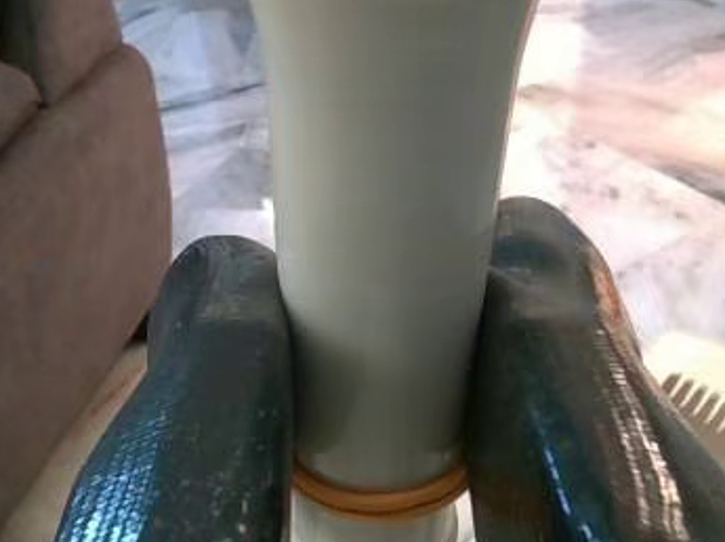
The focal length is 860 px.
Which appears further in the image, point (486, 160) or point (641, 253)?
point (641, 253)

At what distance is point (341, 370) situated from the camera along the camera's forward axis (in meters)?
0.083

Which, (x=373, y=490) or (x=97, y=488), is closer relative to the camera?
(x=97, y=488)

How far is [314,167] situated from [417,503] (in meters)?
0.043

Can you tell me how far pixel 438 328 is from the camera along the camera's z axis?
0.265 ft

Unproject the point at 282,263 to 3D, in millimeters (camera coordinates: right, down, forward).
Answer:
(-8, -1, 82)

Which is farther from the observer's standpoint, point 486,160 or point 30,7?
point 30,7

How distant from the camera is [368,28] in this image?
0.062 m

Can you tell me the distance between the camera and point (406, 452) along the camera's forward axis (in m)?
0.091

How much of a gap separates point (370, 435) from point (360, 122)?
0.116ft

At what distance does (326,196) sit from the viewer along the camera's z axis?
0.239 feet

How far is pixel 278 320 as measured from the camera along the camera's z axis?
82mm

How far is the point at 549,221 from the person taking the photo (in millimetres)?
103

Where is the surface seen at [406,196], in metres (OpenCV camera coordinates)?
(0.004, -0.006, 0.071)

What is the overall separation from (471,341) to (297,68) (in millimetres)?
34

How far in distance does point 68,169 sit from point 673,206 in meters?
1.011

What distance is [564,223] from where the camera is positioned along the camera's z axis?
104mm

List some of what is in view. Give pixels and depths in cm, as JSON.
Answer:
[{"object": "broom handle", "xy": [396, 131], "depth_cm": 6.7}]
